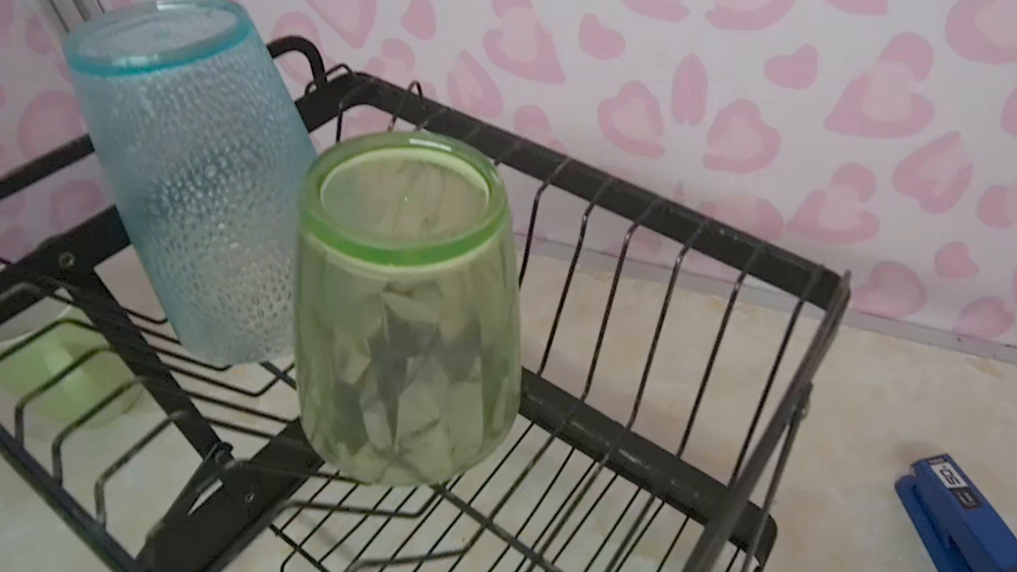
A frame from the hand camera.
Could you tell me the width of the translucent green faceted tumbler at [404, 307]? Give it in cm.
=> Best guess: 6.8 cm.
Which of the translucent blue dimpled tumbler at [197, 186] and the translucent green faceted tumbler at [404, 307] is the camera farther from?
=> It's the translucent blue dimpled tumbler.
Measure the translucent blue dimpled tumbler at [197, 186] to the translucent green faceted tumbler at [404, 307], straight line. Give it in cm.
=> roughly 9.9 cm
